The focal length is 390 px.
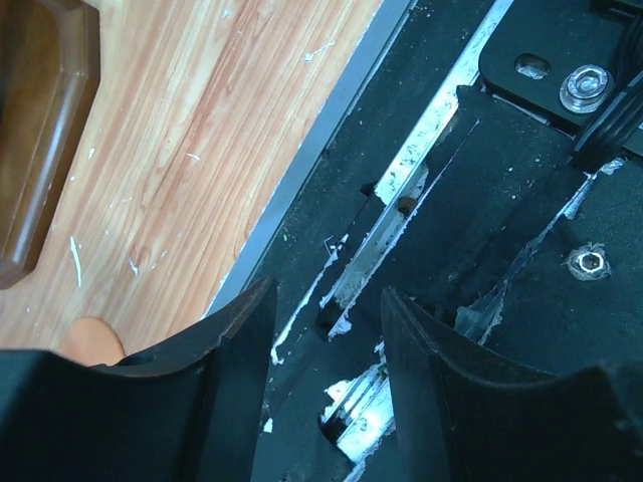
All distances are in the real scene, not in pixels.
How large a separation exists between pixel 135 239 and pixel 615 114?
22.8 cm

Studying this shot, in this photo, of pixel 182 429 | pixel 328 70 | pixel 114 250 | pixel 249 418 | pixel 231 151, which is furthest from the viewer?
pixel 114 250

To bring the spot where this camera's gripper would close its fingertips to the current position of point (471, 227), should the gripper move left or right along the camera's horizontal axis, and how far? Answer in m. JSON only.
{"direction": "right", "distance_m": 0.051}

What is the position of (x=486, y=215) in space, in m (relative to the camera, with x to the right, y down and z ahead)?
(0.054, -0.010, 0.134)

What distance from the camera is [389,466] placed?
151 mm

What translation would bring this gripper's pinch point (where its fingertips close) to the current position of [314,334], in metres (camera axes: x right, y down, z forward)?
(-0.005, 0.020, 0.019)

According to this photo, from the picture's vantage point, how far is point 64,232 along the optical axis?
0.26 metres

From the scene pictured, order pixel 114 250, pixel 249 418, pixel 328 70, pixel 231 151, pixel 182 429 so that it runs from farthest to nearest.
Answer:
1. pixel 114 250
2. pixel 231 151
3. pixel 328 70
4. pixel 249 418
5. pixel 182 429

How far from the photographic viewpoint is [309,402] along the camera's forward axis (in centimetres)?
17.0

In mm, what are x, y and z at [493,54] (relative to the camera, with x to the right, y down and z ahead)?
(55, -63, 128)

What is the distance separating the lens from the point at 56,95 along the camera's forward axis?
24.1 cm

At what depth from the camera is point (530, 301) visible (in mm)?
125

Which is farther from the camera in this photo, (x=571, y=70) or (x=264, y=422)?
(x=264, y=422)

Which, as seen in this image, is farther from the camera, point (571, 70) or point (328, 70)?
point (328, 70)

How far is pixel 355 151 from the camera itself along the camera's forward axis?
160mm

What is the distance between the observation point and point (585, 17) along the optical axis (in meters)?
0.12

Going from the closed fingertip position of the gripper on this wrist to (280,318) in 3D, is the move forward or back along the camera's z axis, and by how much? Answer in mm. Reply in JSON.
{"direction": "forward", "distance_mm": 28}

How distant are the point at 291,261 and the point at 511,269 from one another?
8.9 centimetres

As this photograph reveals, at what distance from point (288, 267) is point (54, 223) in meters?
0.20

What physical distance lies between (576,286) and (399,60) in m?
0.10

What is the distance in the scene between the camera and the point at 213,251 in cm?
19.8

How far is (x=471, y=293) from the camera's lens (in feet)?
0.44

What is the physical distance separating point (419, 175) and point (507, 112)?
1.42 inches

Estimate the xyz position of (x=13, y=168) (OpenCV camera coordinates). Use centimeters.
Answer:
(-21.5, -5.2, 26.5)

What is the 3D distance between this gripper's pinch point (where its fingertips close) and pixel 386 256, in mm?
27

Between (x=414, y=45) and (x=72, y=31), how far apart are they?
0.705ft

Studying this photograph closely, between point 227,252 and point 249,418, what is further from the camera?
point 227,252
